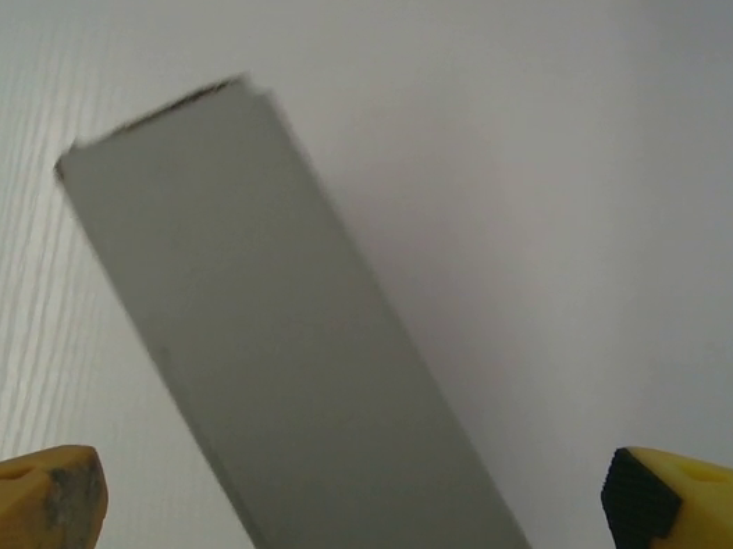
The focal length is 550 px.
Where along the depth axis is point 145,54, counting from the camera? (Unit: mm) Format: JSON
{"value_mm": 206}

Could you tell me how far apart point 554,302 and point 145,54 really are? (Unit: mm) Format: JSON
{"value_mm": 186}

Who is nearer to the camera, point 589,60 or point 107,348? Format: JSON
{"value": "point 107,348"}

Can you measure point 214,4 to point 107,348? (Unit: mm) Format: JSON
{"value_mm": 139}

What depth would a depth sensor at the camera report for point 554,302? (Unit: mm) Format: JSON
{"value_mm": 216}

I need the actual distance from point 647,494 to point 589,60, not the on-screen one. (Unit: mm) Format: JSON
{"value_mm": 196}

